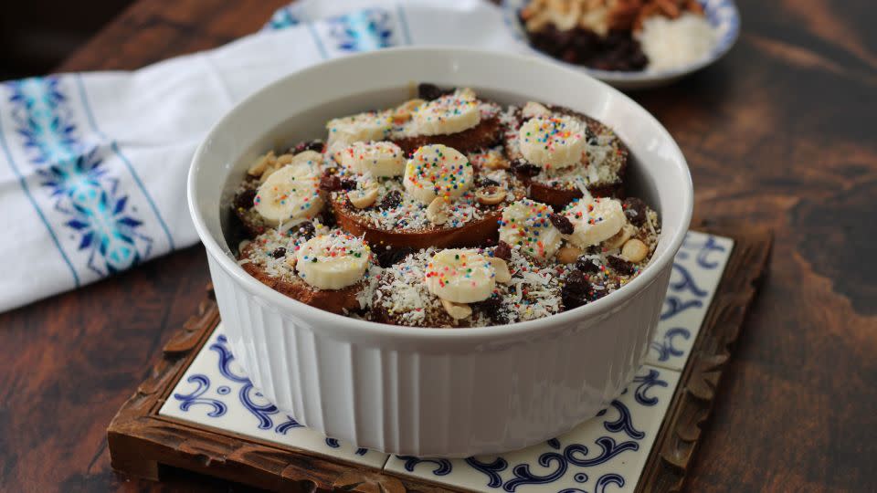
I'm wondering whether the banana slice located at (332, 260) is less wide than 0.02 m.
no
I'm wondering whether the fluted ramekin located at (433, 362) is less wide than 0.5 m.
yes
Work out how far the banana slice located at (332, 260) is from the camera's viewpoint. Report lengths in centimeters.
Estimated at 59.8 cm.
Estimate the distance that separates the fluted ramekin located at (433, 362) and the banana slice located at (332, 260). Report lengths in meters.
My estimate is 0.070 m.
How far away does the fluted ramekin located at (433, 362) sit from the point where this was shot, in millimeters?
About 560 mm.
